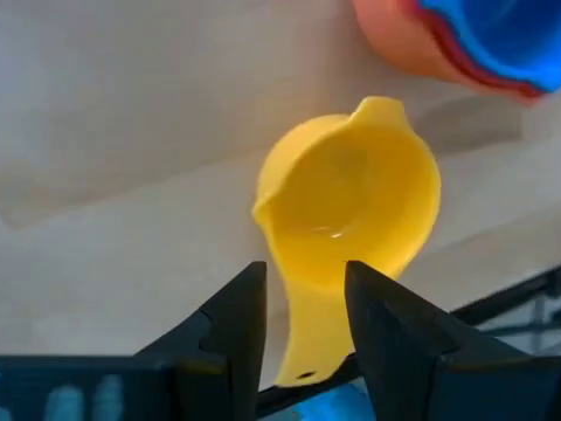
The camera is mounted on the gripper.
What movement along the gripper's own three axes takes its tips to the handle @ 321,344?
Right: 0.4 inches / down: 2.3 inches / forward: 1.8 inches.
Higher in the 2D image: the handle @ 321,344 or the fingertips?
The fingertips.
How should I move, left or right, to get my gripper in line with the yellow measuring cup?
Right.
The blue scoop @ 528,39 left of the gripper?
No.
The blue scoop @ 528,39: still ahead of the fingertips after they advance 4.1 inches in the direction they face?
No.
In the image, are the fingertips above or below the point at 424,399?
Above.
